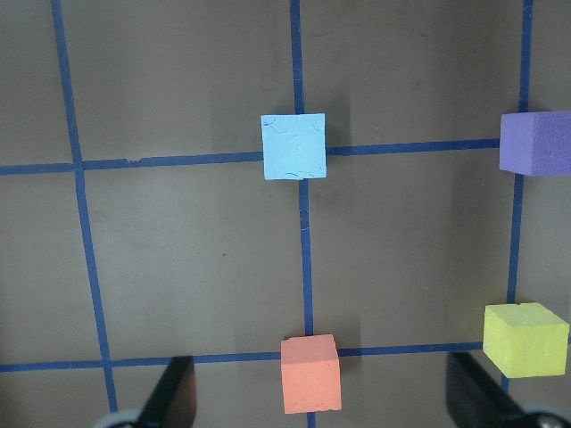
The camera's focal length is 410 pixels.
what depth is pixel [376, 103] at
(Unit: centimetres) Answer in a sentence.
Pixel [376, 103] has a depth from the camera of 43.3 centimetres.
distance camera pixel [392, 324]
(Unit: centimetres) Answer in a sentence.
Seen from the camera, pixel [392, 324] lies at a depth of 48.1 centimetres.
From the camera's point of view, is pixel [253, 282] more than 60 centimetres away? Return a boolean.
False
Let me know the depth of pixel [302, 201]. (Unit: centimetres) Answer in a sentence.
Pixel [302, 201] is at a depth of 45.3 centimetres.
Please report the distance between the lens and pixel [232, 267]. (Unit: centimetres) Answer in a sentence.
Along the camera's viewing axis, pixel [232, 267] is 46.8 centimetres out.
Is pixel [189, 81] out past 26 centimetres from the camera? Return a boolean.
True
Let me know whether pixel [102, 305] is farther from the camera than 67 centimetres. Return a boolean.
False
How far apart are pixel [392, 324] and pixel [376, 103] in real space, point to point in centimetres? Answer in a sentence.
The direct distance between pixel [392, 324] and pixel [376, 103] works out to 24.9 centimetres.
